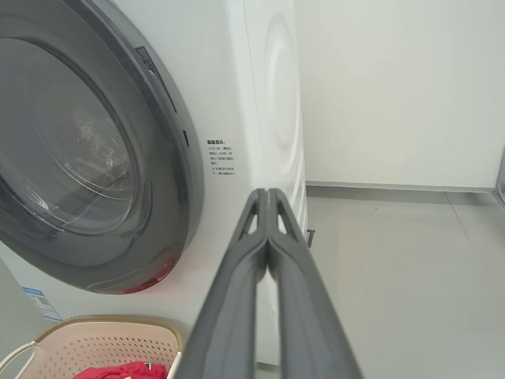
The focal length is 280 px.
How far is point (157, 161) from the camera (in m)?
0.313
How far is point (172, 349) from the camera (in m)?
0.472
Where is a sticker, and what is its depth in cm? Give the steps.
Pixel: (218, 149)
Endpoints: (218, 139), (223, 176)
Apparent span = √((223 − 218)² + (176 − 139)²) = 37 px
Physical span ≈ 4.2 cm
Depth = focal length × physical span / apparent span = 280 × 4.2 / 37 = 31.8 cm
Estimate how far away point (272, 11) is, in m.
0.399
